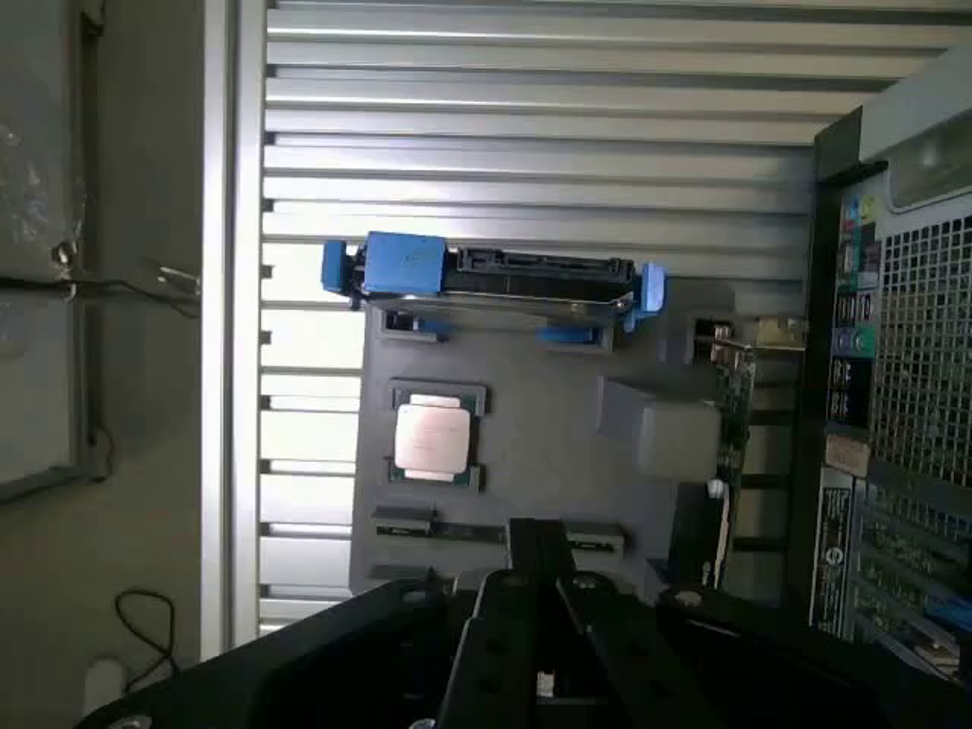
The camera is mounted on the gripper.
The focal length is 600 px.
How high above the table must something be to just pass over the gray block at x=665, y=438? Its top is 146 mm up.
